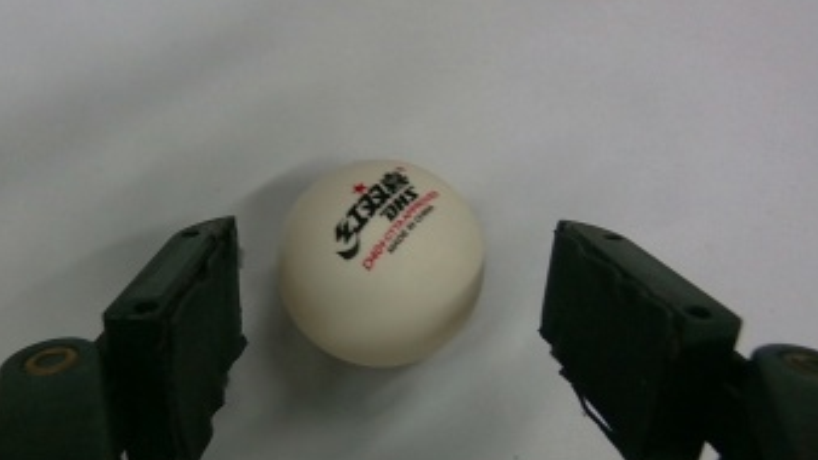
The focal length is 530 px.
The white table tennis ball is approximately 3.5 centimetres in width.
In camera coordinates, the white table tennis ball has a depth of 8.4 centimetres.
